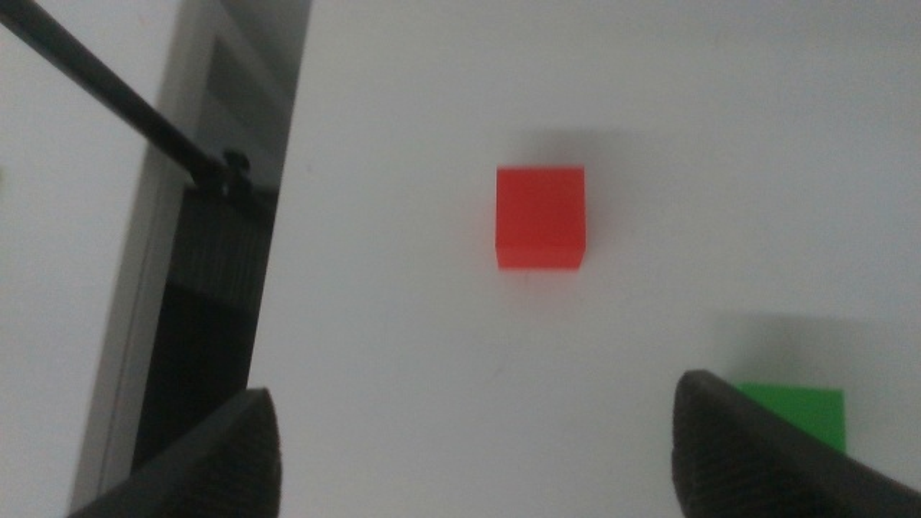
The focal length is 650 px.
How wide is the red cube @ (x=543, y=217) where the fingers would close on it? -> Around 4.9 centimetres
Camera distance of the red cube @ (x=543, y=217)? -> Around 35.4 centimetres
